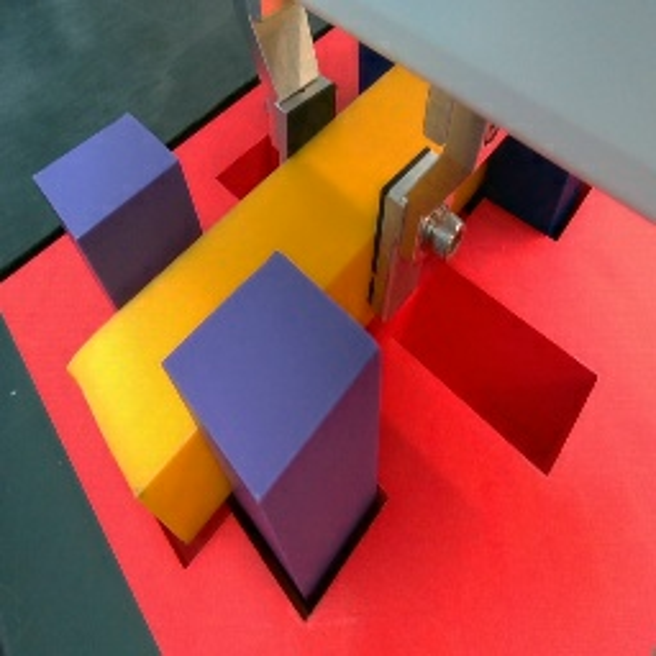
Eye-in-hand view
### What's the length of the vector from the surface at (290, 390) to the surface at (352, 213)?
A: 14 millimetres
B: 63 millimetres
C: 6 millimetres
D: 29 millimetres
B: 63 millimetres

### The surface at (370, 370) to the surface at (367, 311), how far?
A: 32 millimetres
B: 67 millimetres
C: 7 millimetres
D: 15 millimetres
B: 67 millimetres

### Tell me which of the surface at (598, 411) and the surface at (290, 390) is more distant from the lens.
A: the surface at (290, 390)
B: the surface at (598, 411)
B: the surface at (598, 411)

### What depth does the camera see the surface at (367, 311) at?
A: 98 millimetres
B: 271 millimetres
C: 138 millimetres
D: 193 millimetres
C: 138 millimetres

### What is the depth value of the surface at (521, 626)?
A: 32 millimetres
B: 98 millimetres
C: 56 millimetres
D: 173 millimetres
B: 98 millimetres

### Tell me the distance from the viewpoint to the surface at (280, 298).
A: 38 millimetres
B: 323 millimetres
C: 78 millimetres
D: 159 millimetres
C: 78 millimetres

